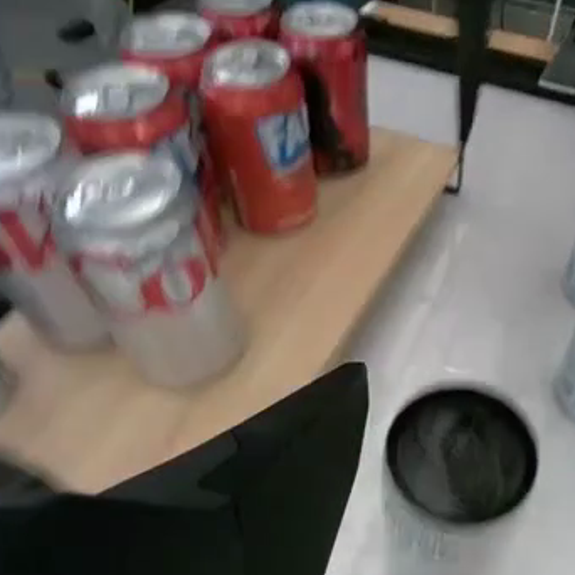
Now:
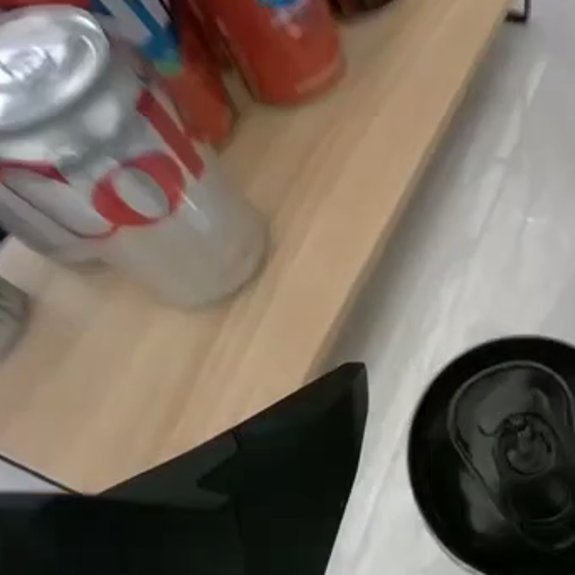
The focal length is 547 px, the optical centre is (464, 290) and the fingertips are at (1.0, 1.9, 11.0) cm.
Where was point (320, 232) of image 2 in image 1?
[290, 334]
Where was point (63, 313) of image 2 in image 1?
[48, 389]
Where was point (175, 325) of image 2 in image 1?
[157, 402]
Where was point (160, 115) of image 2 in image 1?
[203, 232]
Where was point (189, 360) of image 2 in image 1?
[166, 432]
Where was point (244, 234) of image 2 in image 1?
[233, 328]
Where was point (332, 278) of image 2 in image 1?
[298, 369]
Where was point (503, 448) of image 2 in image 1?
[448, 446]
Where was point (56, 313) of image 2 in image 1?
[41, 389]
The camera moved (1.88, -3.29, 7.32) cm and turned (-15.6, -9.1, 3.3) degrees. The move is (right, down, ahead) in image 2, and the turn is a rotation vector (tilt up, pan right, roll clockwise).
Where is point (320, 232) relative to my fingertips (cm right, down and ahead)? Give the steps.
Match in image 1: (290, 334)
Lens distortion: small
With the camera's turn undone = (290, 334) rotated by (15.6, 9.1, -3.3) degrees = (379, 192)
Shift in x = 379 - 320 = 59 px
Pixels from centre = 379 - 464 = -85 px
Depth = (focal length * move right - pixels from centre * move ahead) / shift = (547 * 1.88 - (-85) * 7.32) / 59 = (1028.36 - (-622.2)) / 59 = 1650.56 / 59 = 28.0 cm
Right of the camera = (x - centre x) * depth / focal length = (320 - 464) * 28.0 / 547 = -7.4 cm
Down from the camera = (y - centre y) * depth / focal length = (232 - 290) * 28.0 / 547 = -3.0 cm
Offset = (right, down, depth) - fingertips = (-7.4, -3.0, 28.0) - (1.0, 1.9, 11.0) = (-8.4, -4.9, 17.0) cm
Between the fingers? no
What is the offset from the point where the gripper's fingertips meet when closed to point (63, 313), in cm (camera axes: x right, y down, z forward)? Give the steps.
Match in image 1: (48, 389)
Lens distortion: small
With the camera's turn undone = (48, 389) rotated by (15.6, 9.1, -3.3) degrees = (178, 255)
Shift in x = 178 - 63 = 115 px
Pixels from centre = 178 - 464 = -286 px
Depth = (focal length * move right - pixels from centre * move ahead) / shift = (547 * 1.88 - (-286) * 7.32) / 115 = (1028.36 - (-2093.52)) / 115 = 3121.88 / 115 = 27.1 cm
Right of the camera ≈ -20.2 cm
Down from the camera ≈ 1.2 cm
Offset = (right, down, depth) - fingertips = (-20.2, 1.2, 27.1) - (1.0, 1.9, 11.0) = (-21.2, -0.7, 16.1) cm
Between the fingers? no
